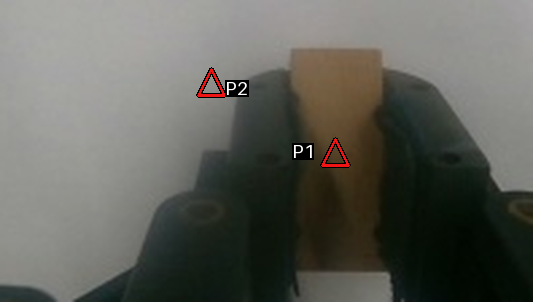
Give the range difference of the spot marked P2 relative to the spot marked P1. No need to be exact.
2 centimeters
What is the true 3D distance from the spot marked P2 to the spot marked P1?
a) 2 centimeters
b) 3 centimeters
b
